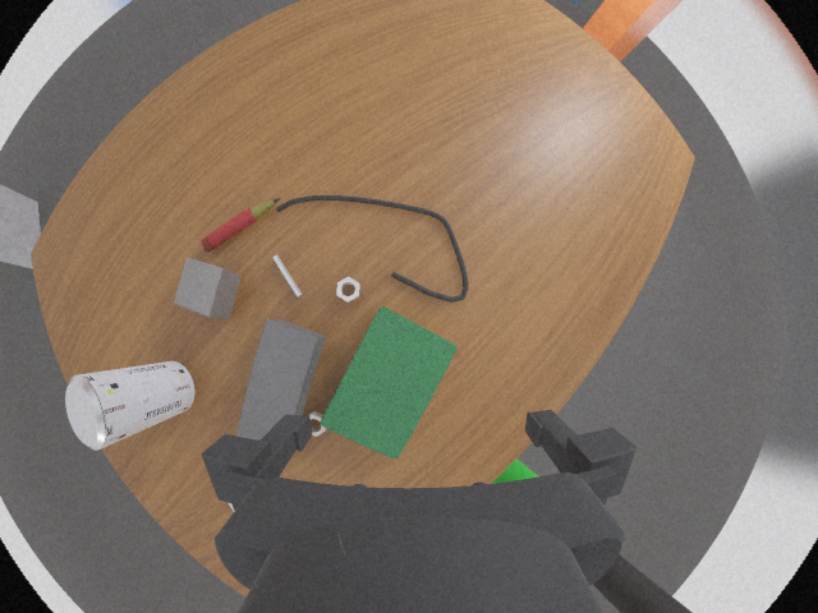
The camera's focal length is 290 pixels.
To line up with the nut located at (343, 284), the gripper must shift left.
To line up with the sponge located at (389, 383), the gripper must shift left.
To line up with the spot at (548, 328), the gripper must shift right.
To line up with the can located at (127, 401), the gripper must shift left.
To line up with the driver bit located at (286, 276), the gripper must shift left.
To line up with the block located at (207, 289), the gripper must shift left.
